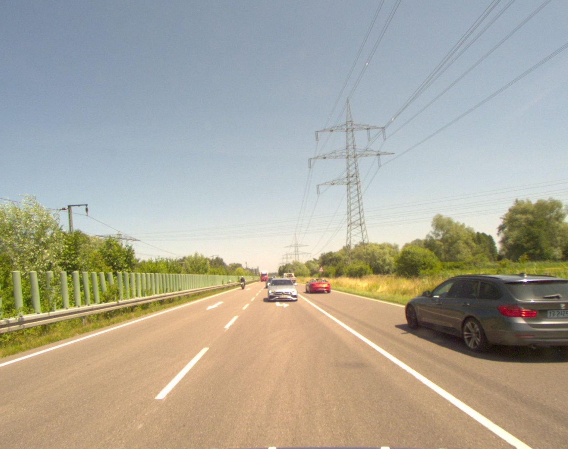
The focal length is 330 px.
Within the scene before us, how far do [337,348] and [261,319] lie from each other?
5.71m

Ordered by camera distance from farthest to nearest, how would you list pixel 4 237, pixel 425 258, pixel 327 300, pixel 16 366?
pixel 425 258 > pixel 327 300 > pixel 4 237 > pixel 16 366

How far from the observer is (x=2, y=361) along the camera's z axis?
6709 millimetres

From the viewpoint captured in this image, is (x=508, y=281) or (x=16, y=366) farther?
(x=508, y=281)

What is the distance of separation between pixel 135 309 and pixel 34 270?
183 inches

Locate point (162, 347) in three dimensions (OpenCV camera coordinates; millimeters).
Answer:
(-2961, 3008, 7661)

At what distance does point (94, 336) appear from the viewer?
965 centimetres

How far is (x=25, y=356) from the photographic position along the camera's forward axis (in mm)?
7340

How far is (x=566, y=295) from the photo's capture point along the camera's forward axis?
4.51 metres

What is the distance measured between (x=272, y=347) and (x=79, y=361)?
418cm

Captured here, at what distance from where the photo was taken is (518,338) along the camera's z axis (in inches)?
197

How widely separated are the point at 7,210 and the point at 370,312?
14610 mm

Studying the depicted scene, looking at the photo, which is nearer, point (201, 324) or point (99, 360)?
point (99, 360)

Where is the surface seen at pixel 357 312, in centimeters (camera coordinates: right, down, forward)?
(313, 379, 1393)

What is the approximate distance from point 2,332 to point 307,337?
7.45 metres

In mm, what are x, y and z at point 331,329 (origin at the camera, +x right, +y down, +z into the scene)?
(1411, 3158, 9670)

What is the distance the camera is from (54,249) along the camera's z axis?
1227 cm

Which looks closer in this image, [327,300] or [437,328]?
[437,328]

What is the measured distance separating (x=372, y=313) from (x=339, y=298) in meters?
9.04

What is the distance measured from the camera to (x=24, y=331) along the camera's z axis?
26.3ft

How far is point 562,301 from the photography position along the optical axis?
454 centimetres

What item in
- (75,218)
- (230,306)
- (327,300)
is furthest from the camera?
(75,218)

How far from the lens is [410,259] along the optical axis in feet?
129
